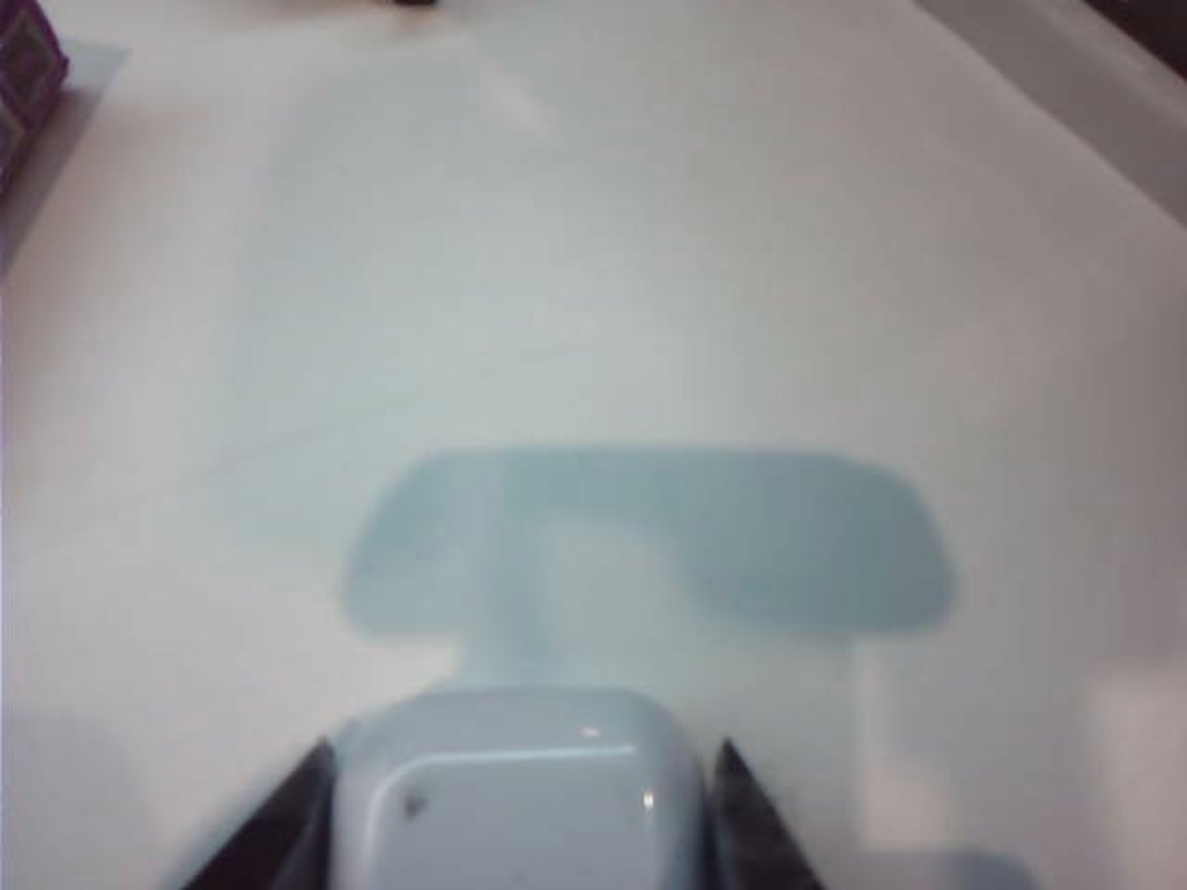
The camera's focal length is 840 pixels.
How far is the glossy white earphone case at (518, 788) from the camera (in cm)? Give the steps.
Physical span ≈ 4.2 cm
Endpoints: (332, 788), (703, 788)
Span in the image = 703 − 332 = 371 px
Depth = focal length × physical span / span in the image = 840 × 4.2 / 371 = 9.5 cm
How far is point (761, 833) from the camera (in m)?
0.09
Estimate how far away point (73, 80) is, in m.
0.14
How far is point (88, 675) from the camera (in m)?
0.11
